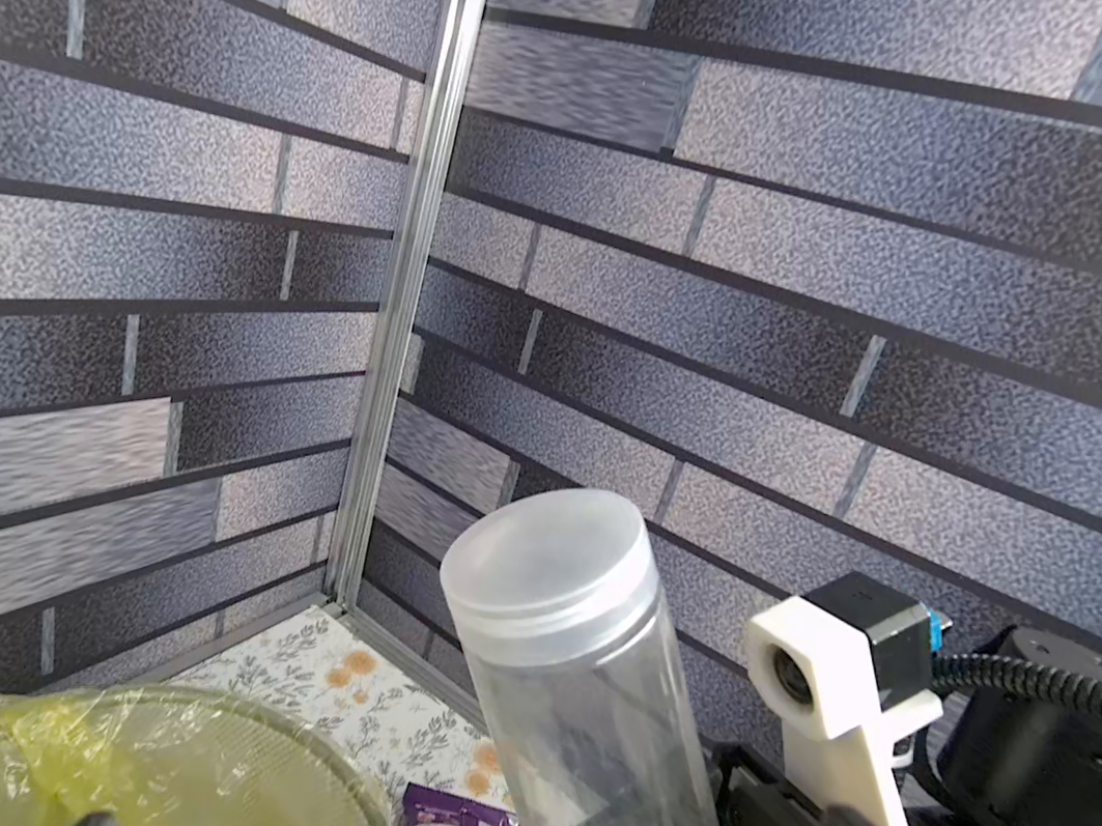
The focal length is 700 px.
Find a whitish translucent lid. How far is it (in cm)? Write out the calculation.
Position in the image: (548, 573)
Opposite edges: (449, 607), (650, 549)
Apparent size = sqrt((650 - 449)^2 + (607 - 549)^2) = 209 px
Actual size: about 4.8 cm
Depth = focal length * actual size / apparent size = 700 * 4.8 / 209 = 16.1 cm
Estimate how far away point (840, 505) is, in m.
0.64
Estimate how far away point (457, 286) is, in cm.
84.4
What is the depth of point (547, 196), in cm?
76.0
